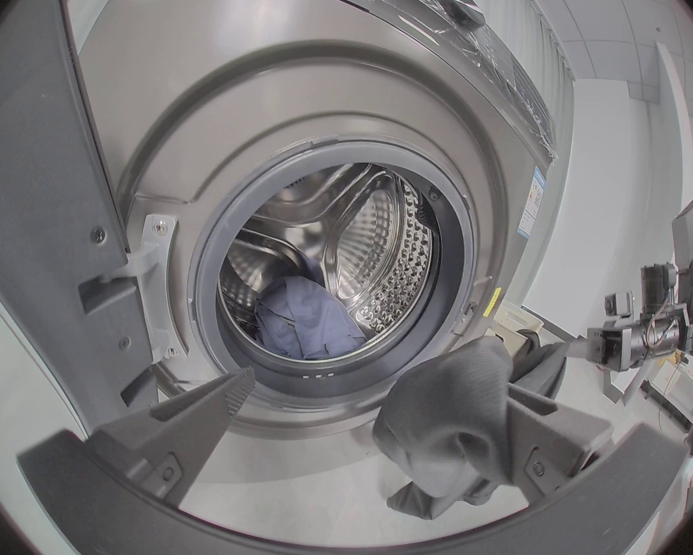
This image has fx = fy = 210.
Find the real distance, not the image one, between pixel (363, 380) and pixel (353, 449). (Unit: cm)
19.8 cm
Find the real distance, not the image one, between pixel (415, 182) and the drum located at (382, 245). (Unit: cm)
36.2 cm
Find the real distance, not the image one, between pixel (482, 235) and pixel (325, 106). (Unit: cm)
23.9 cm
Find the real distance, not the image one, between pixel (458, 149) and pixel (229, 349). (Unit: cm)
30.2 cm
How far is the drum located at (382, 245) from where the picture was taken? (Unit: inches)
22.3 in
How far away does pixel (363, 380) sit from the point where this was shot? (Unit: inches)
11.9 in
